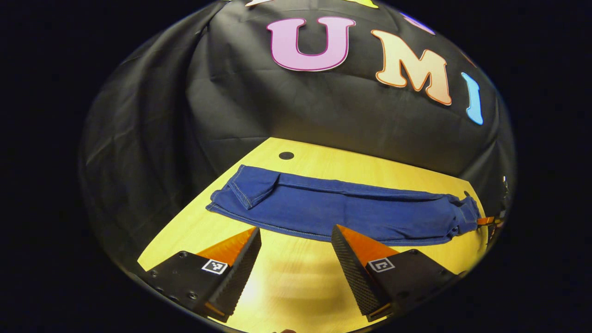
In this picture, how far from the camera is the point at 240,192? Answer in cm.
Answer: Approximately 37.8 cm.
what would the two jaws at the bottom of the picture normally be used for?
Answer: they're used for gripping and picking things up.
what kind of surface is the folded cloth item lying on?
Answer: it's lying on a light wood-coloured table.
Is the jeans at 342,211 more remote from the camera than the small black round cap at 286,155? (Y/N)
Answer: N
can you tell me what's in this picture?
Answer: a folded blue piece of clothing lies on a light wooden table in front of a black cloth with colourful letters on it, with two black and orange gripper fingers at the bottom.
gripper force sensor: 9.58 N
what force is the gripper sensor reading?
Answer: 9.58 N
